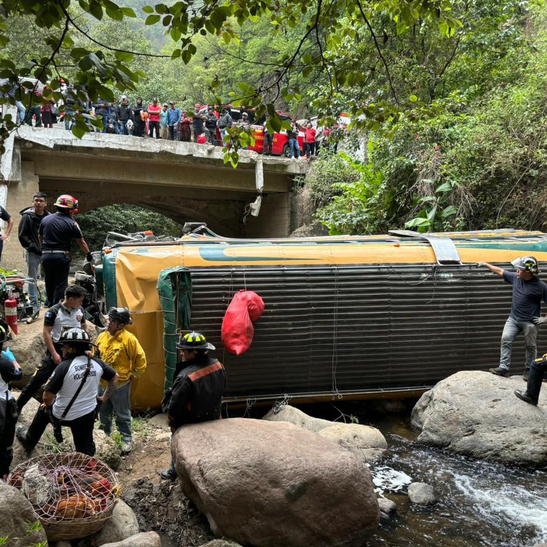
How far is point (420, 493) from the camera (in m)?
5.63
